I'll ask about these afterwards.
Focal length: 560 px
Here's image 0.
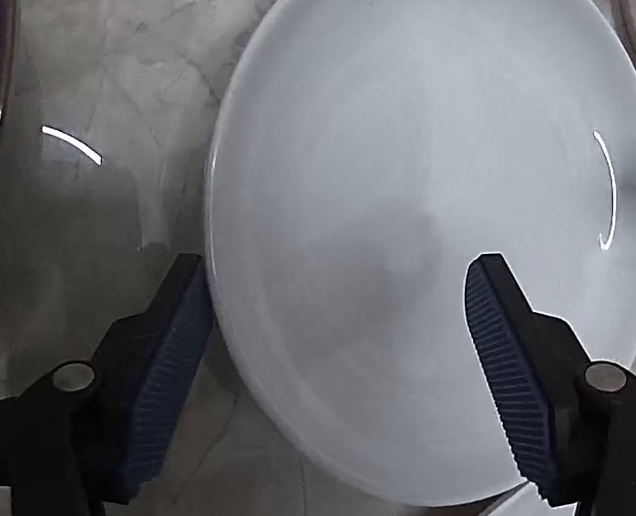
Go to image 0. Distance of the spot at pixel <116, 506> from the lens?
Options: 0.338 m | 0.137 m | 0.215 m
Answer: 0.137 m
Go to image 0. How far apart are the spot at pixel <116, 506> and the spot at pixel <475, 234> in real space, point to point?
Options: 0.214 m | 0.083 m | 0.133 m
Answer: 0.133 m
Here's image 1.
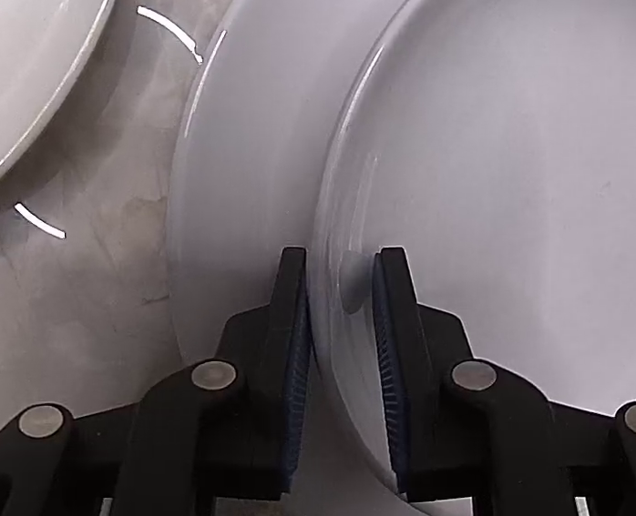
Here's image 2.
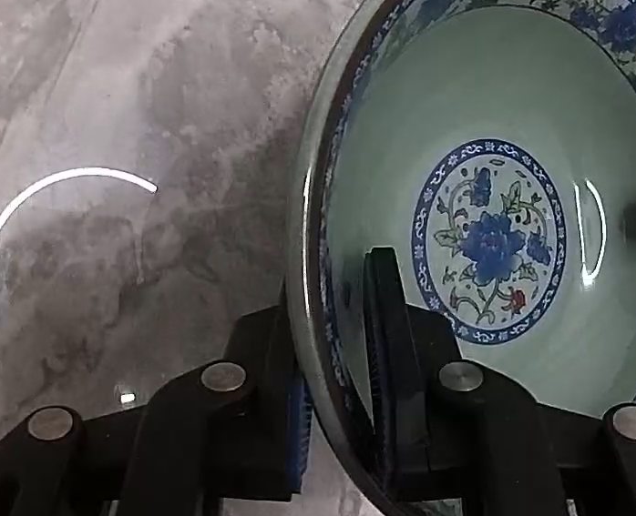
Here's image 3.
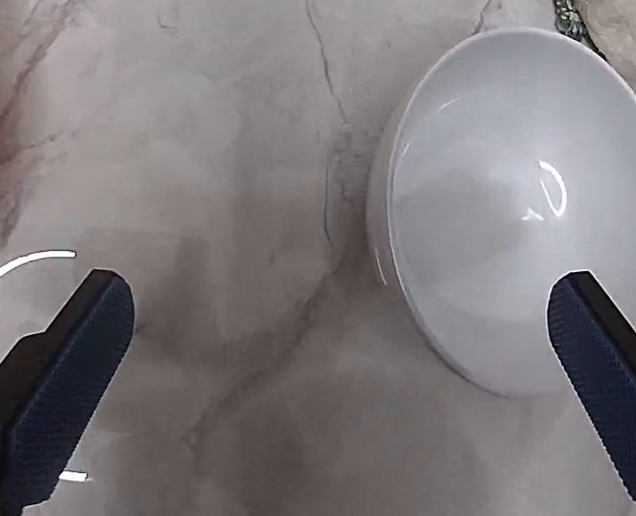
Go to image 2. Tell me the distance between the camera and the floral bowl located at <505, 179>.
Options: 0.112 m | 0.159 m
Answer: 0.159 m
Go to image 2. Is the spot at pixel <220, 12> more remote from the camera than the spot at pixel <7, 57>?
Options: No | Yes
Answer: Yes
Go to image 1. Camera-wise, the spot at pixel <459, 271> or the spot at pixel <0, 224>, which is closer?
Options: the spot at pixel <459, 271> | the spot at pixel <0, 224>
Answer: the spot at pixel <0, 224>
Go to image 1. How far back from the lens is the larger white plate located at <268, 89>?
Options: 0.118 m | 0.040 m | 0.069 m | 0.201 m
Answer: 0.118 m
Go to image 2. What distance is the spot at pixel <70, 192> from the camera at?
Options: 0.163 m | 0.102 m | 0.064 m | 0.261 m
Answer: 0.163 m
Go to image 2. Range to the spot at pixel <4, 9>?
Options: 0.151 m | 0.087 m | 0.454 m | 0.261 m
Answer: 0.151 m
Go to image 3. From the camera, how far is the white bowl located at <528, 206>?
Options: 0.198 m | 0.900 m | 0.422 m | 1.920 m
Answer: 0.198 m
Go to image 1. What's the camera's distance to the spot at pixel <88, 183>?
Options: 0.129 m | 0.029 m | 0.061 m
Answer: 0.129 m
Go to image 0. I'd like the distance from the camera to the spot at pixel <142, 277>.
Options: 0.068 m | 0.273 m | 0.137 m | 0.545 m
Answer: 0.137 m
